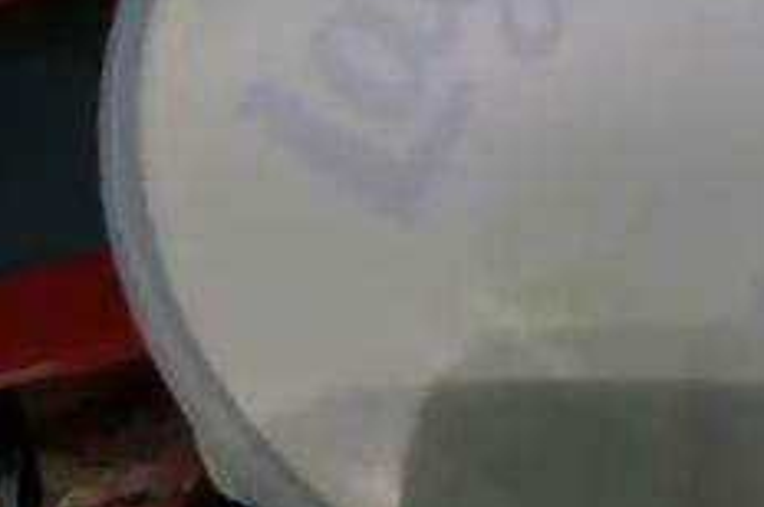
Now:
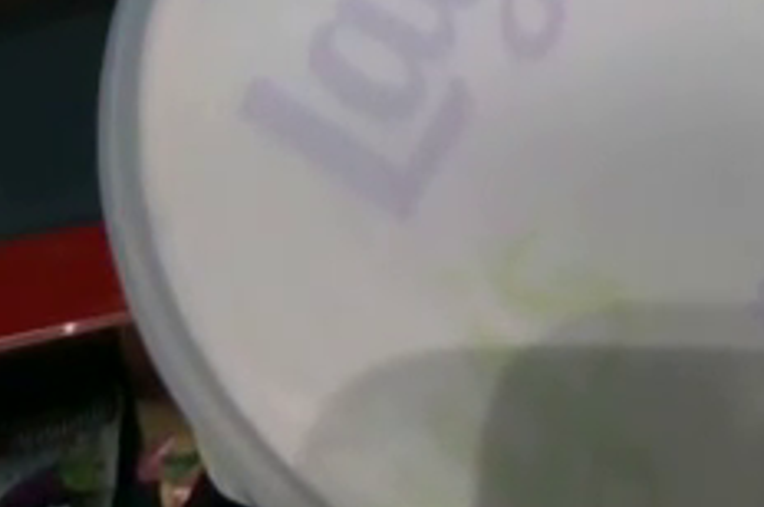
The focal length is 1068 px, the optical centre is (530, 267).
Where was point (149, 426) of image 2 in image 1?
[51, 479]
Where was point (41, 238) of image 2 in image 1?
out of view
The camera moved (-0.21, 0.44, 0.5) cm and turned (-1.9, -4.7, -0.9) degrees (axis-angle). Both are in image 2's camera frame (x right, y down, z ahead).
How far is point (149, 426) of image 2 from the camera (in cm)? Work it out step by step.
Same point in image 1: (51, 479)
Lens distortion: small
Without the rotation = (51, 479) rotated by (1.9, 4.7, 0.9) degrees = (152, 430)
Disparity in y = 430 - 426 = 4 px, too small to triangulate
Depth ~ 80.3 cm
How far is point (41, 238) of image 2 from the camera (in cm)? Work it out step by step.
Same point in image 1: out of view, so can't triangulate
Depth ~ 37.9 cm
